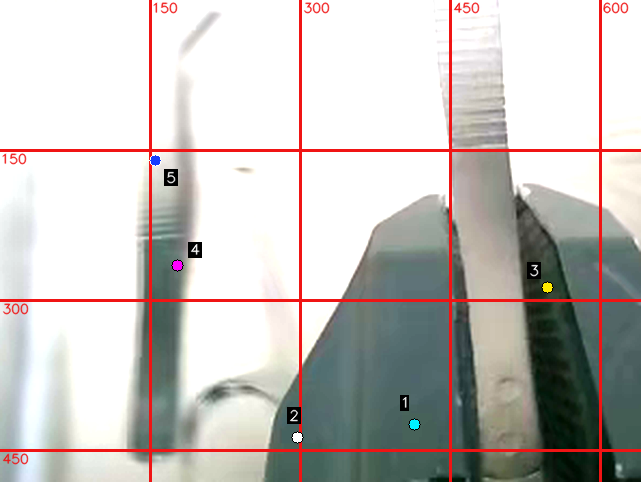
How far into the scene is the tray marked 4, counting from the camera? 171 millimetres
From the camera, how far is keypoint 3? 77 millimetres
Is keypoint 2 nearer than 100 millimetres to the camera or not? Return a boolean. true
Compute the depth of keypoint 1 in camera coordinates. 63 millimetres
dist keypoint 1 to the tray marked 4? 114 millimetres
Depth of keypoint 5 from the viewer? 185 millimetres
